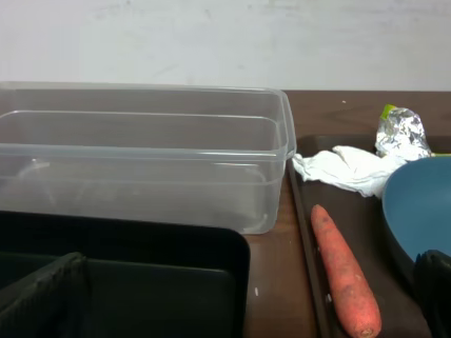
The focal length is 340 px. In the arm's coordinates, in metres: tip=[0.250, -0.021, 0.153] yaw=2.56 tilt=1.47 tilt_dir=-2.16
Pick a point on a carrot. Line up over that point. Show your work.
Carrot: at (355, 305)
Where the gripper would land: below the picture
Error right in the picture ~ 0.078 m
Error up in the picture ~ 0.079 m
Picture right, in the arm's axes = (cos(yaw), sin(yaw)) = (cos(2.56), sin(2.56)) = (-0.836, 0.549)
Picture up, in the arm's axes = (-sin(yaw), cos(yaw)) = (-0.549, -0.836)
Move = error right * picture right + error up * picture up = 0.078 * (-0.836, 0.549) + 0.079 * (-0.549, -0.836) = (-0.109, -0.023) m
Goal = tip + move = (0.250, -0.021) + (-0.109, -0.023) = (0.141, -0.044) m
Distance to move = sqrt((-0.109)**2 + (-0.023)**2) = 0.111 m
Lined up before the move (within 0.02 m)? 0.111 >= 0.02, so no
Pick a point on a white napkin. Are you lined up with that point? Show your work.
White napkin: at (349, 169)
Where the gripper would land: below the picture
Error right in the picture ~ 0.115 m
Error up in the picture ~ 0.254 m
Picture right, in the arm's axes = (cos(yaw), sin(yaw)) = (cos(2.56), sin(2.56)) = (-0.836, 0.549)
Picture up, in the arm's axes = (-sin(yaw), cos(yaw)) = (-0.549, -0.836)
Move = error right * picture right + error up * picture up = 0.115 * (-0.836, 0.549) + 0.254 * (-0.549, -0.836) = (-0.236, -0.149) m
Goal = tip + move = (0.250, -0.021) + (-0.236, -0.149) = (0.014, -0.170) m
Distance to move = sqrt((-0.236)**2 + (-0.149)**2) = 0.279 m
Lined up (within 0.02 m)? 0.279 >= 0.02, so no
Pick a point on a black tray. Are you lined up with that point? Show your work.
Black tray: at (169, 270)
Where the gripper would land: below the picture
Error right in the picture ~ -0.062 m
Error up in the picture ~ 0.124 m
Picture right, in the arm's axes = (cos(yaw), sin(yaw)) = (cos(2.56), sin(2.56)) = (-0.836, 0.549)
Picture up, in the arm's axes = (-sin(yaw), cos(yaw)) = (-0.549, -0.836)
Move = error right * picture right + error up * picture up = -0.062 * (-0.836, 0.549) + 0.124 * (-0.549, -0.836) = (-0.016, -0.138) m
Goal = tip + move = (0.250, -0.021) + (-0.016, -0.138) = (0.234, -0.159) m
Distance to move = sqrt((-0.016)**2 + (-0.138)**2) = 0.139 m
Lined up (within 0.02 m)? 0.139 >= 0.02, so no
